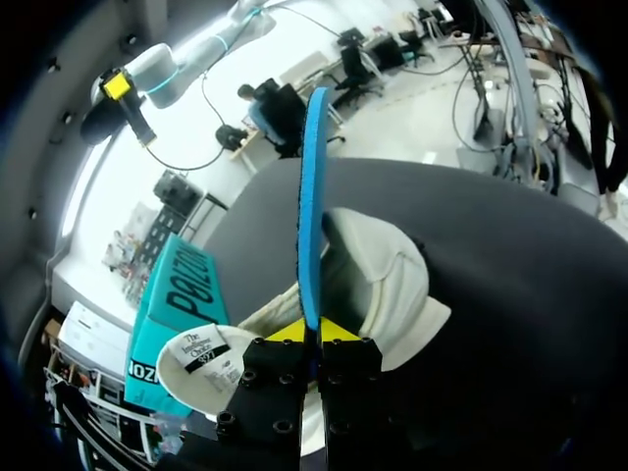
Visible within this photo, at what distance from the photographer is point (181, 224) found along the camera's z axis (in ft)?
7.28

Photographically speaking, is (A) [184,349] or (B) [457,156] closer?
(A) [184,349]

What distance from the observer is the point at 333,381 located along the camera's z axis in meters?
0.07

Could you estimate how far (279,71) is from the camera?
8.014ft

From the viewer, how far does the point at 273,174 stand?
0.63 metres

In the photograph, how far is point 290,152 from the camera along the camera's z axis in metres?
2.22

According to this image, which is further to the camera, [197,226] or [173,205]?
[197,226]

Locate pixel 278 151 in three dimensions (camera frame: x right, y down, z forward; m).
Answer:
(-0.441, -1.060, 2.257)

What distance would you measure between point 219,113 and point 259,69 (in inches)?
38.70

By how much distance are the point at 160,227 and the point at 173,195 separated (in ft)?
1.48

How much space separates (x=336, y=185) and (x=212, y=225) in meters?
2.87

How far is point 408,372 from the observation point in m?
0.14

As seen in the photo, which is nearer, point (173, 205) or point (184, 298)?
point (184, 298)

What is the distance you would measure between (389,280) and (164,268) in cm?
40.7

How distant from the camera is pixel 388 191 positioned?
0.26 metres

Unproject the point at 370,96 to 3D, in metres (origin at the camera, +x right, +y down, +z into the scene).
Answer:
(0.856, -2.262, 2.579)

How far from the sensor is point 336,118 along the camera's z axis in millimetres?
2569

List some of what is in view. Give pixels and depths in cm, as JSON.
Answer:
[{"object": "insole", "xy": [312, 187], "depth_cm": 9.1}, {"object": "shoe", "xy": [397, 285], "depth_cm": 11.3}]
